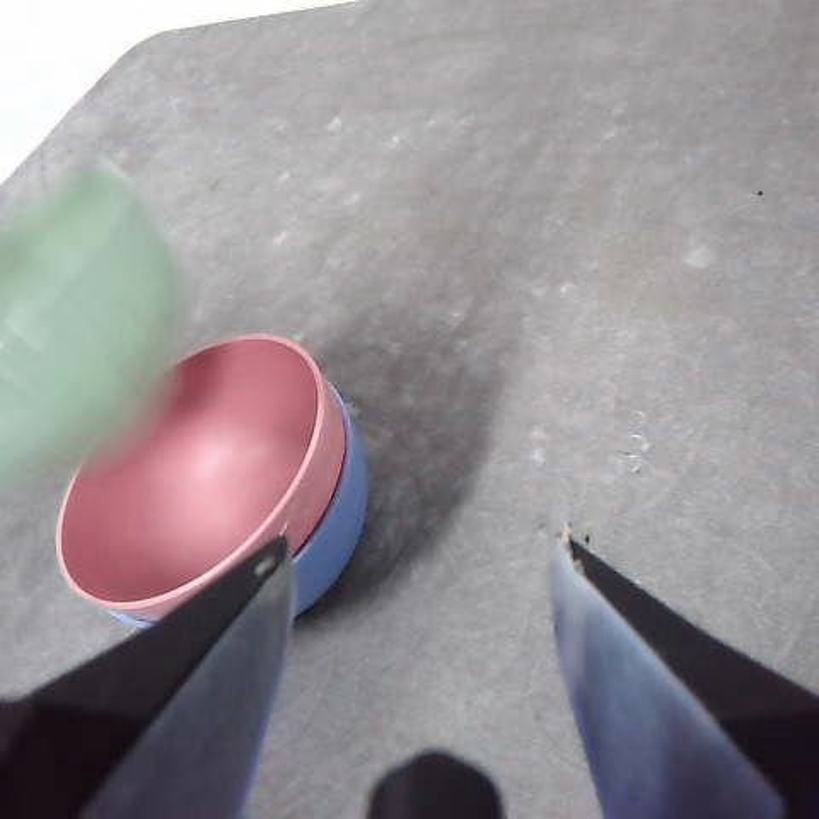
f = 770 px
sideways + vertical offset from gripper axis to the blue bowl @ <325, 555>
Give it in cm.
4.3 centimeters to the left, then 11.3 centimeters down.
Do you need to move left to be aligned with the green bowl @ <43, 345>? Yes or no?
Yes.
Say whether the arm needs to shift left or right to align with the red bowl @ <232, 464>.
Left.
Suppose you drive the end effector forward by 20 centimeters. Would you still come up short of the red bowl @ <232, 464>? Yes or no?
Yes.
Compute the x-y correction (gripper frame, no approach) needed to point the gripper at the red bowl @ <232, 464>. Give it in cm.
10.8 centimeters to the left, then 11.8 centimeters down.
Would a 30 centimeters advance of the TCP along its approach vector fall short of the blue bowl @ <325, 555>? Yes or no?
No.
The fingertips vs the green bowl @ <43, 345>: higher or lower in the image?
Lower.
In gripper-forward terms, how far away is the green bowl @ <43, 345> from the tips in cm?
Approx. 15.4 centimeters.
